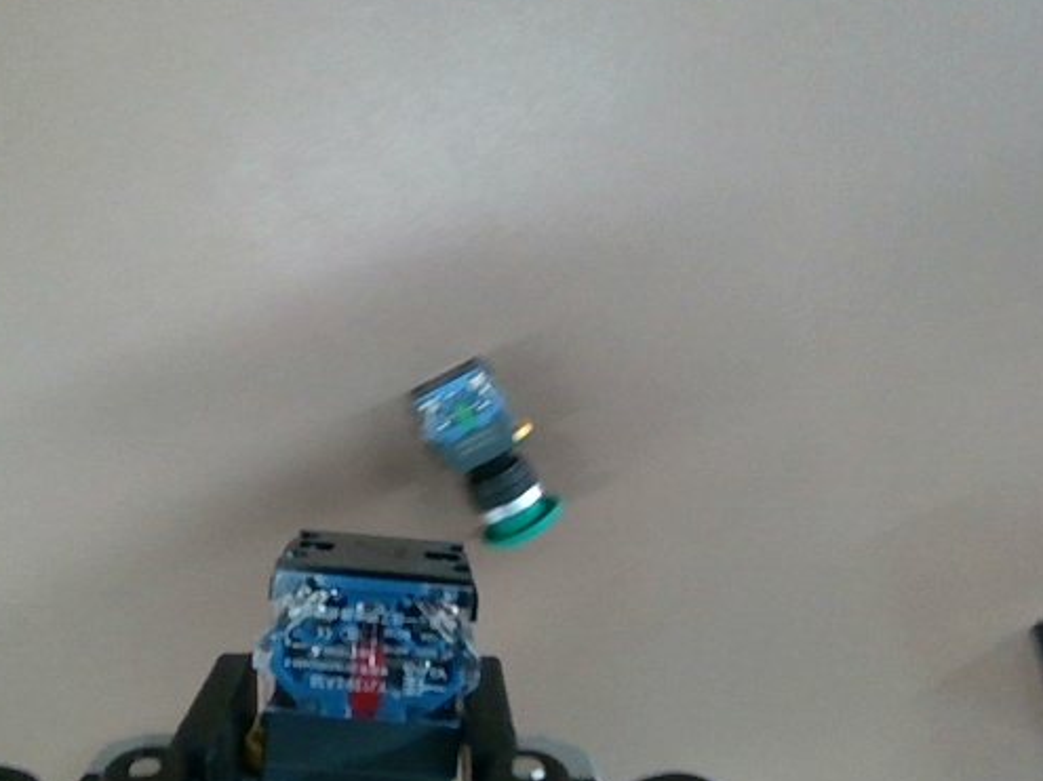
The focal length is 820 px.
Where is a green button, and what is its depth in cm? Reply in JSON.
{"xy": [481, 449], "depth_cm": 34.1}
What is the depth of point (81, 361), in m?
0.359
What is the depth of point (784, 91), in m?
0.341
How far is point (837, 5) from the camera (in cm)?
33.4
